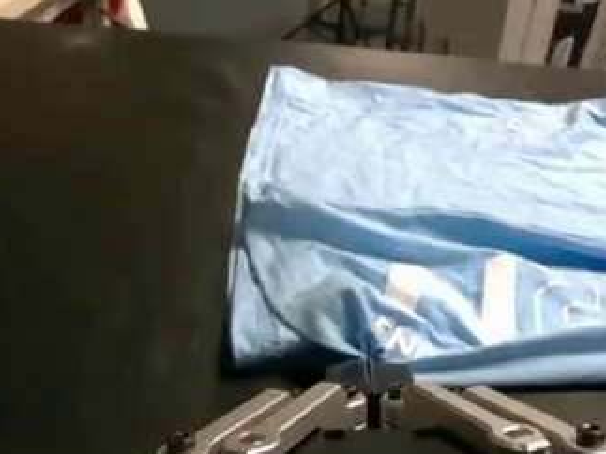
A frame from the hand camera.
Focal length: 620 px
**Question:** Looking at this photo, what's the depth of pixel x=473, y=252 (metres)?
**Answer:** about 0.296 m

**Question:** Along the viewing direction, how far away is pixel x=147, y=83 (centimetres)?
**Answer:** about 47.4 cm

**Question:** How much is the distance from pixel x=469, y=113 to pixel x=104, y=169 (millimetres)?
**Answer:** about 266 mm

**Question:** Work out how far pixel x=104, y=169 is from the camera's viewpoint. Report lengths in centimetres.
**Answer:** about 35.9 cm

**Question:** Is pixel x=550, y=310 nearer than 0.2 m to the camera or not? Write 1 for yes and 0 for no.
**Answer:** 0

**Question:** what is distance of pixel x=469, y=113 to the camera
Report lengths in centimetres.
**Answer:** about 46.1 cm

